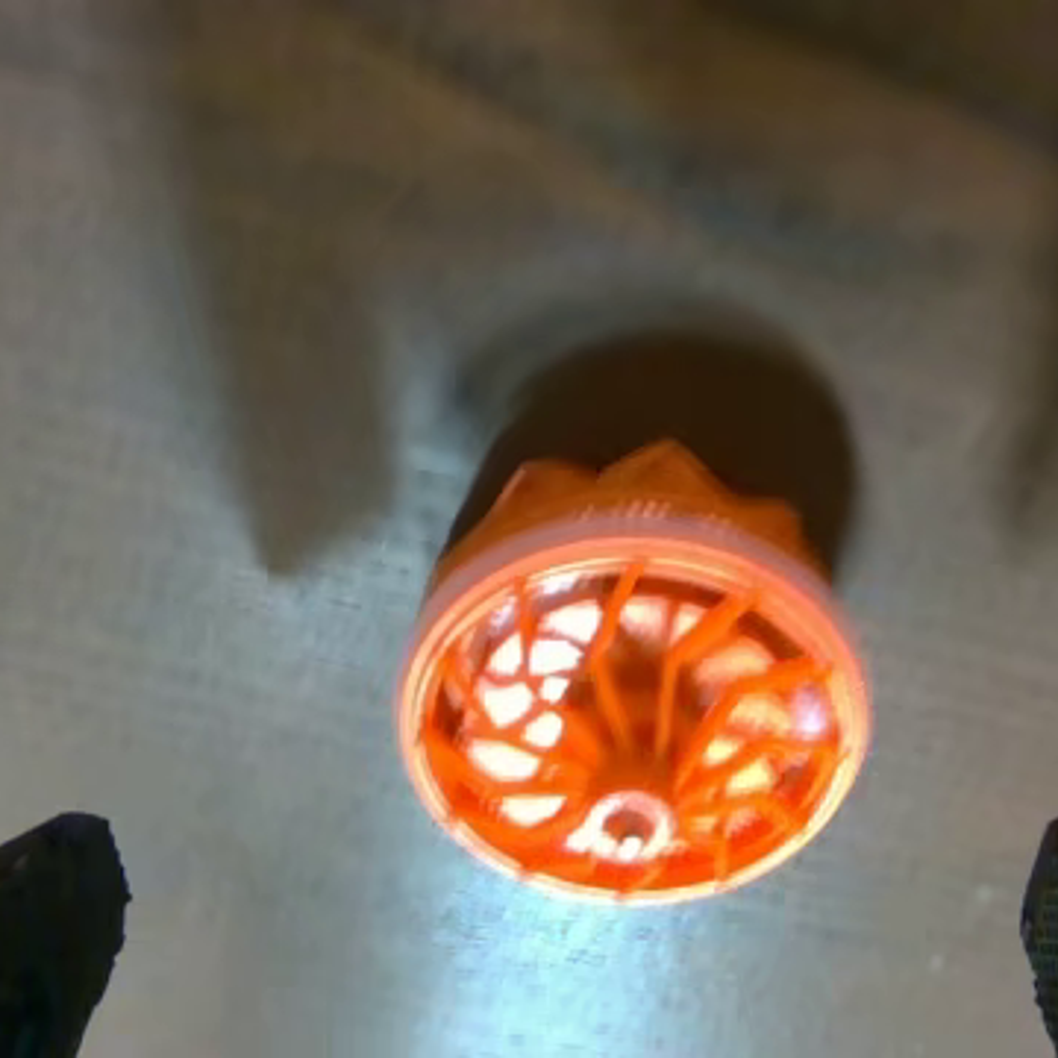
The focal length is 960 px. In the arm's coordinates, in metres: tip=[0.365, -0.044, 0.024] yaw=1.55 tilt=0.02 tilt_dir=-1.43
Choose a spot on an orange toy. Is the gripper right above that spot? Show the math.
Orange toy: at (639, 692)
Where the gripper would land: (550, 815)
Offset right in the image ≈ 0.009 m
Offset up in the image ≈ 0.015 m
Image right, in the arm's axes = (cos(yaw), sin(yaw)) = (cos(1.55), sin(1.55)) = (0.021, 1.000)
Image up, in the arm's axes = (-sin(yaw), cos(yaw)) = (-1.000, 0.021)
Move = offset right × image right + offset up × image up = 0.009 × (0.021, 1.000) + 0.015 × (-1.000, 0.021) = (-0.015, 0.009) m
New position = tip + move = (0.365, -0.044) + (-0.015, 0.009) = (0.350, -0.035) m
Length of the move = √((-0.015)² + 0.009²) = 0.017 m
Lined up (within 0.02 m)? 0.017 < 0.02, so yes
